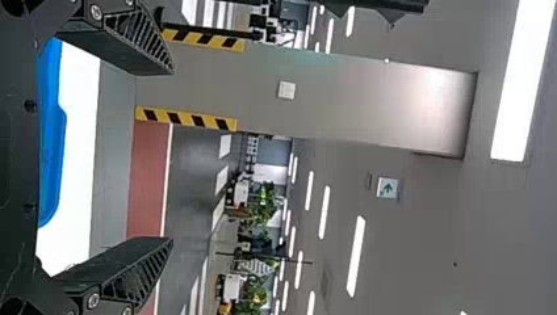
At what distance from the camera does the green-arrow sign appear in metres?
About 3.31 metres from the camera.

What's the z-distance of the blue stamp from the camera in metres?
There isn't a blue stamp in this view.

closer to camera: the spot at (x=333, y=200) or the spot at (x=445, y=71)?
Pretty sure it's the spot at (x=445, y=71).

